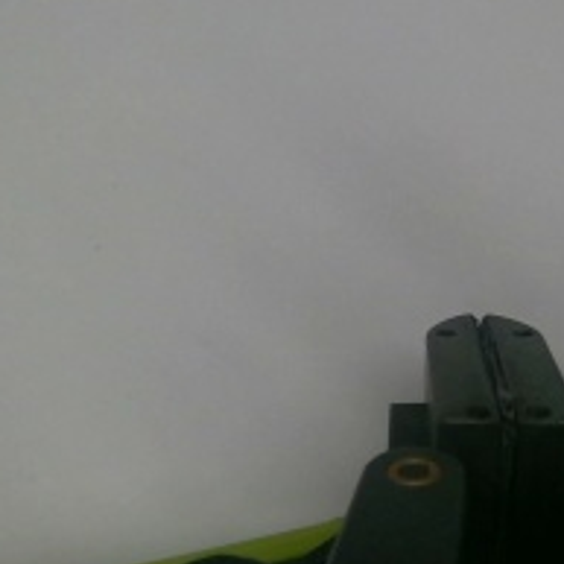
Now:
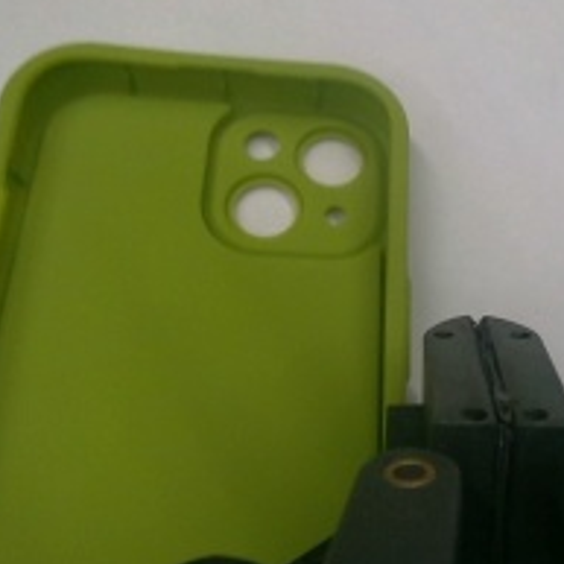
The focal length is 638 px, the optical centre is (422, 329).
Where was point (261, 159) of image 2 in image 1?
out of view
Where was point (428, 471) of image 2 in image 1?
on the gripper
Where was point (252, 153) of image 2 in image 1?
out of view
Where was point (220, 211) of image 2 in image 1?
out of view
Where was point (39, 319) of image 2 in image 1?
out of view
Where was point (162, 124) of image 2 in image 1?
out of view
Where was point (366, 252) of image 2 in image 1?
out of view
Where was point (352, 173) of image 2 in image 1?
out of view
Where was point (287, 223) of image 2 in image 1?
out of view
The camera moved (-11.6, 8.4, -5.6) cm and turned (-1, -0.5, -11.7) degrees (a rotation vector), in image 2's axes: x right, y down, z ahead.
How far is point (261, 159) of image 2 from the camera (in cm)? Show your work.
In image 1: out of view, so can't triangulate
Depth ≈ 13.3 cm
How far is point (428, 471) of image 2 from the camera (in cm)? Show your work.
In image 1: it moves with the camera, so can't triangulate
Depth ≈ 6.8 cm
